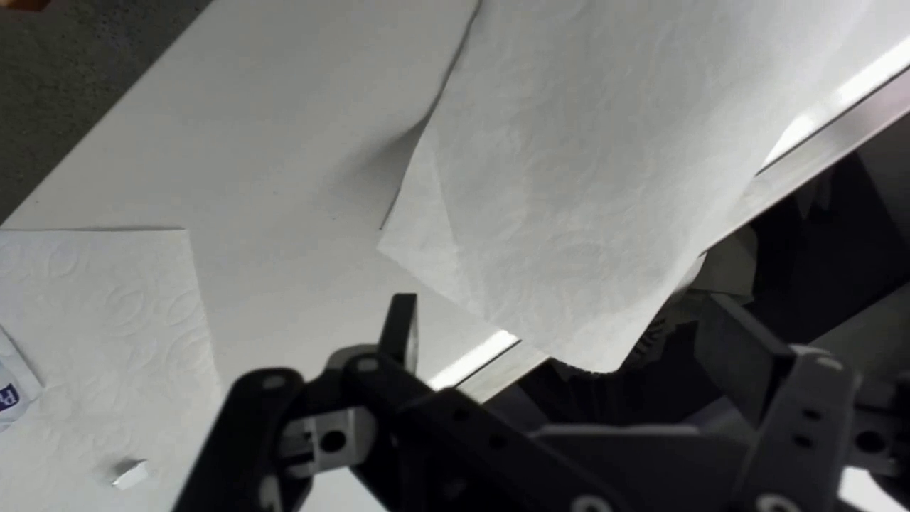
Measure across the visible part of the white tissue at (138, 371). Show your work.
Actual size ≈ 9.1 cm
Edge pixels: (34, 371), (215, 371)
Size in pixels = 215 − 34 = 181 px
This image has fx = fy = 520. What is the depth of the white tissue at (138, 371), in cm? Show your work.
Depth = focal length × actual size ÷ size in pixels = 520 × 9.1 ÷ 181 = 26.1 cm
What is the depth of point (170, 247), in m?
0.24
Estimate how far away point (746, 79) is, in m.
0.22
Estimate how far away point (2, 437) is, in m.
0.28
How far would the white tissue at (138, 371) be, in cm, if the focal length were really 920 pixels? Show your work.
Depth = focal length × actual size ÷ size in pixels = 920 × 9.1 ÷ 181 = 46.3 cm
